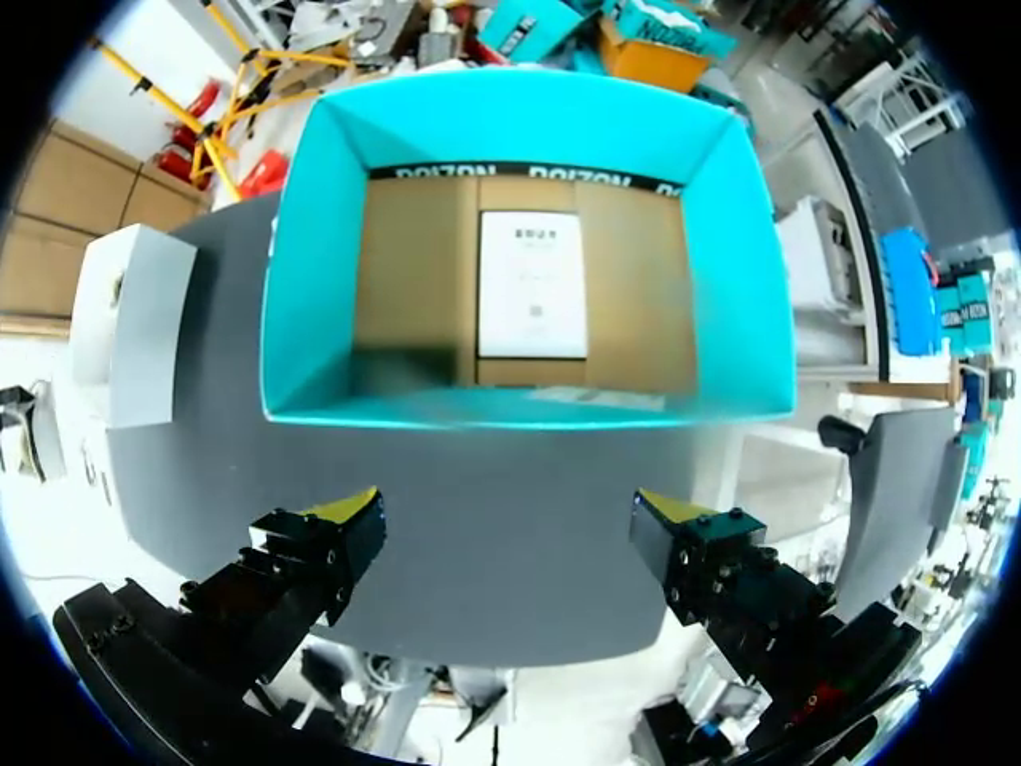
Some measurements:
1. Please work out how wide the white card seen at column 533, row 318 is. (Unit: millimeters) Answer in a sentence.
The white card seen at column 533, row 318 is approximately 108 millimeters in width.
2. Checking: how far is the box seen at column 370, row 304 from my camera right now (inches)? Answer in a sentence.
Looking through the camera, the box seen at column 370, row 304 is about 14 inches away.
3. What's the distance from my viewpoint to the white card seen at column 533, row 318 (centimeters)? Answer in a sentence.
The distance between the lens and the white card seen at column 533, row 318 is 35 centimeters.
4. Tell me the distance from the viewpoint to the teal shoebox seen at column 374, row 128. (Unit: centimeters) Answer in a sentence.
The estimated depth of the teal shoebox seen at column 374, row 128 from the camera is 25 centimeters.
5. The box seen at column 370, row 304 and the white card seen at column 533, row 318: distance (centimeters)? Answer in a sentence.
Measured in 3D, the distance from the box seen at column 370, row 304 to the white card seen at column 533, row 318 is 18 centimeters.
